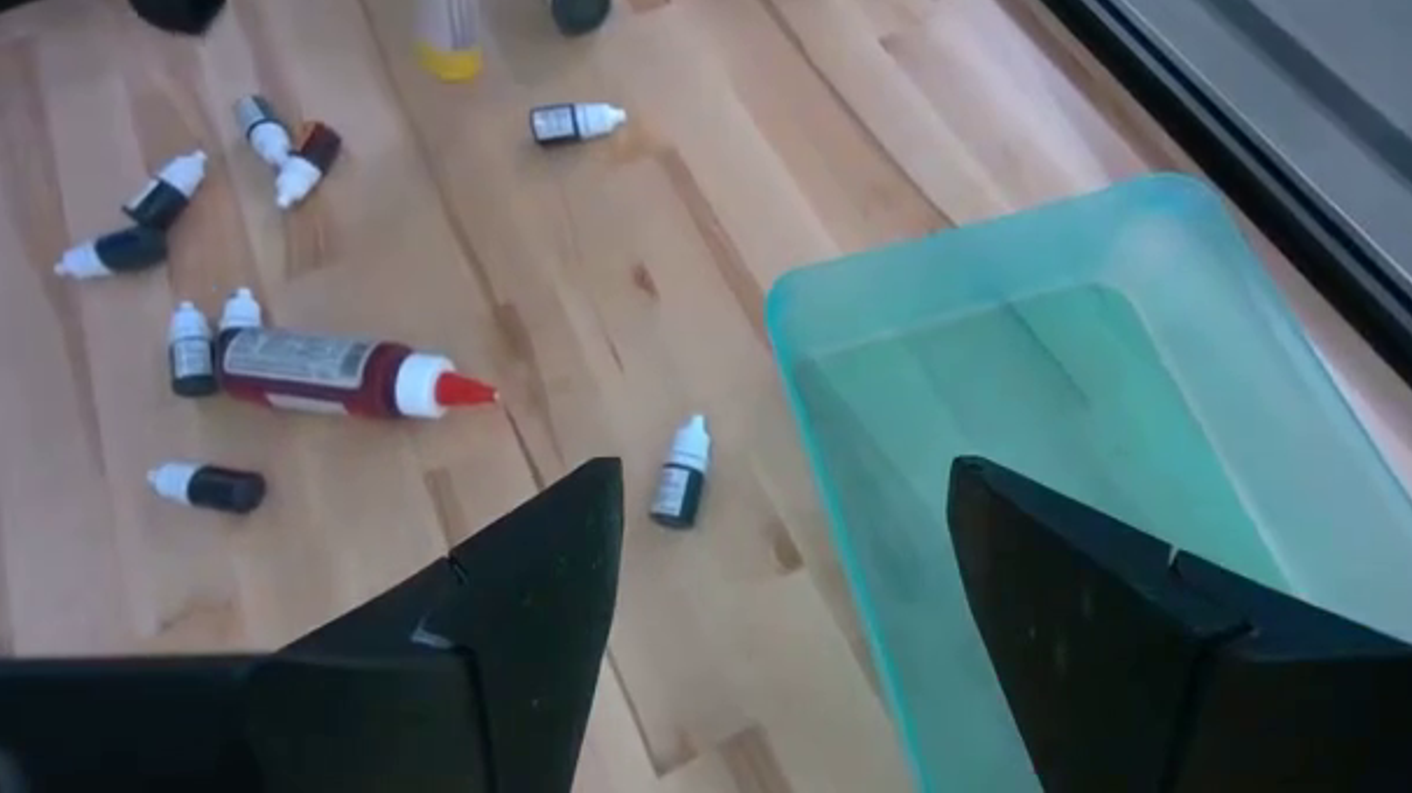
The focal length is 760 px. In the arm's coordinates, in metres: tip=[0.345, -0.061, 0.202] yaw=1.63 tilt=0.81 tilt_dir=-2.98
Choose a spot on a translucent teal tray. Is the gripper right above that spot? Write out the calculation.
Translucent teal tray: pixel (1065, 339)
Spot straight below the gripper: (814, 647)
Gap right in the image ≈ 0.121 m
Gap up in the image ≈ 0.135 m
Image right, in the arm's axes = (cos(yaw), sin(yaw)) = (cos(1.63), sin(1.63)) = (-0.059, 0.998)
Image up, in the arm's axes = (-sin(yaw), cos(yaw)) = (-0.998, -0.059)
Move = gap right * image right + gap up * image up = 0.121 * (-0.059, 0.998) + 0.135 * (-0.998, -0.059) = (-0.142, 0.113) m
New position = tip + move = (0.345, -0.061) + (-0.142, 0.113) = (0.203, 0.052) m
Length of the move = sqrt((-0.142)^2 + 0.113^2) = 0.181 m
Lined up (within 0.02 m)? 0.181 >= 0.02, so no
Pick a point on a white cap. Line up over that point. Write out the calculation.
White cap: pixel (78, 264)
Spot straight below the gripper: (814, 647)
Gap right in the image ≈ -0.361 m
Gap up in the image ≈ 0.179 m
Image right, in the arm's axes = (cos(yaw), sin(yaw)) = (cos(1.63), sin(1.63)) = (-0.059, 0.998)
Image up, in the arm's axes = (-sin(yaw), cos(yaw)) = (-0.998, -0.059)
Move = gap right * image right + gap up * image up = -0.361 * (-0.059, 0.998) + 0.179 * (-0.998, -0.059) = (-0.157, -0.371) m
New position = tip + move = (0.345, -0.061) + (-0.157, -0.371) = (0.188, -0.432) m
Length of the move = sqrt((-0.157)^2 + (-0.371)^2) = 0.403 m
Lined up already (within 0.02 m)? 0.403 >= 0.02, so no
